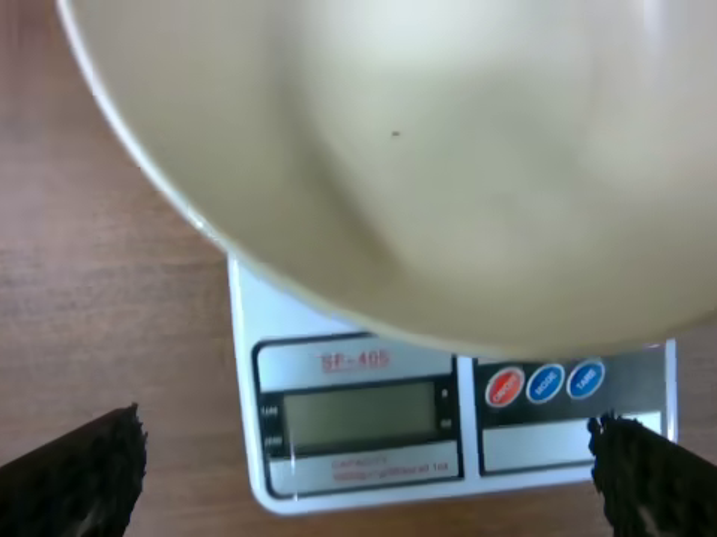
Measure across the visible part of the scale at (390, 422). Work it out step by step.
True span ~ 15.2 cm
Edges: (239, 388), (675, 372)
Apparent span = sqrt((675 - 239)**2 + (388 - 372)**2) = 436 px
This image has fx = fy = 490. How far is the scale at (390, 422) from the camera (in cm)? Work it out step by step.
Distance from the camera = focal length * true span / apparent span = 490 * 15.2 / 436 = 17.1 cm
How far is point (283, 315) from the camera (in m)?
0.16
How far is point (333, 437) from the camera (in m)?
0.17
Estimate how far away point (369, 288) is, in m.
0.10
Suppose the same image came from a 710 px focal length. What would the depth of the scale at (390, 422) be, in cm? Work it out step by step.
Distance from the camera = focal length * true span / apparent span = 710 * 15.2 / 436 = 24.8 cm
